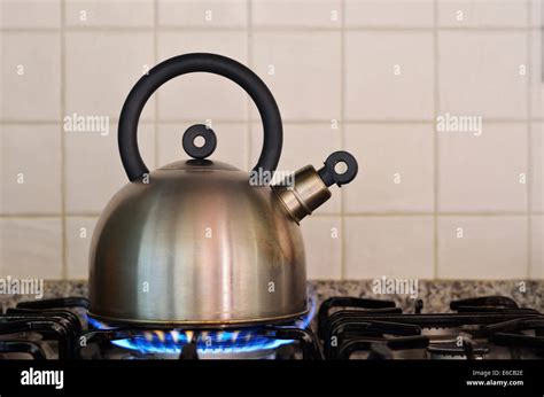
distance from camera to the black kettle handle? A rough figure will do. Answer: Roughly 1084 mm.
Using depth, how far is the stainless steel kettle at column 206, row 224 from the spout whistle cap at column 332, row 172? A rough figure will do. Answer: Roughly 134 mm.
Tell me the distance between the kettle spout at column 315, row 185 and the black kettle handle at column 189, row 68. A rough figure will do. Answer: Roughly 159 mm.
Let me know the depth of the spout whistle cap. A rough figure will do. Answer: Roughly 1078 mm.
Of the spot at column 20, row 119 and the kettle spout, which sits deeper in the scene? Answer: The spot at column 20, row 119.
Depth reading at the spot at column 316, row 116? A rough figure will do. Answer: Roughly 1301 mm.
